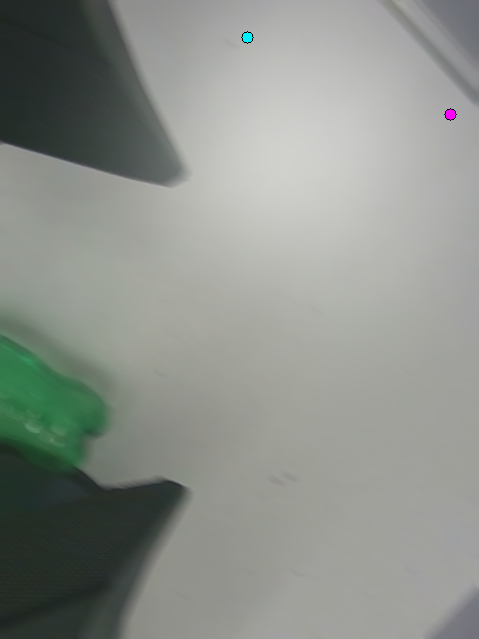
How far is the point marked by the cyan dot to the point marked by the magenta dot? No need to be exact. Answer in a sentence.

The point marked by the cyan dot and the point marked by the magenta dot are 15 centimeters apart.

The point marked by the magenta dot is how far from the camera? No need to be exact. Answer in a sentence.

From where the picture was taken, the point marked by the magenta dot is about 35 centimeters away.

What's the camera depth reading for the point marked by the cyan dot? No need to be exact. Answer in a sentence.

From the look of it, the point marked by the cyan dot is 32 centimeters from the camera.

